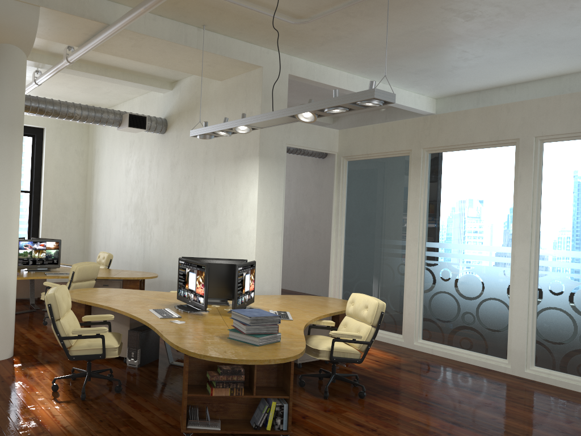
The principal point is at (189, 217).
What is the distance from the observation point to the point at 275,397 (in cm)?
398

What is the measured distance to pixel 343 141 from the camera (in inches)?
338

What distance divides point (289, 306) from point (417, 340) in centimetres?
250

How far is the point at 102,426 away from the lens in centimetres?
417

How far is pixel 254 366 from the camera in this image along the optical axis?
399cm

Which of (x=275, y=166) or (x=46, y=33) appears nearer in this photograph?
(x=46, y=33)

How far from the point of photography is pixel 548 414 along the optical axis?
16.1 feet

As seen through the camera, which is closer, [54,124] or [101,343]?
[101,343]

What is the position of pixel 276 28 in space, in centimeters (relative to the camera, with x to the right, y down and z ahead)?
(119, -261, 692)

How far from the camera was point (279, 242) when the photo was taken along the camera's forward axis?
7.95m

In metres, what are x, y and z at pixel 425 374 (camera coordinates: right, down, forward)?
(2.85, 1.90, 6.08)

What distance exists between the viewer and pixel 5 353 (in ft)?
19.6

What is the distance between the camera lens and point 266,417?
4056 mm

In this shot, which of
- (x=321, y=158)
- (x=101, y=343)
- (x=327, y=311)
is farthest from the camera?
(x=321, y=158)

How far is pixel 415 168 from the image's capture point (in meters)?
7.45

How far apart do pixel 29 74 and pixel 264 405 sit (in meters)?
8.08

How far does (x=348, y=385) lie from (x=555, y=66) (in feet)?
20.9

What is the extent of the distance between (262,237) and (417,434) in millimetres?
3877

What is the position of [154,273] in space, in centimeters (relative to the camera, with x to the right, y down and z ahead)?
(-66, 102, 921)

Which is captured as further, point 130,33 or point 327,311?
point 130,33

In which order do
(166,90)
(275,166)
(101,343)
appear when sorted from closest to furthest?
(101,343), (275,166), (166,90)

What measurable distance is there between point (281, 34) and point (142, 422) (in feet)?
18.0

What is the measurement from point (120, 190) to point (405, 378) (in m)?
7.59
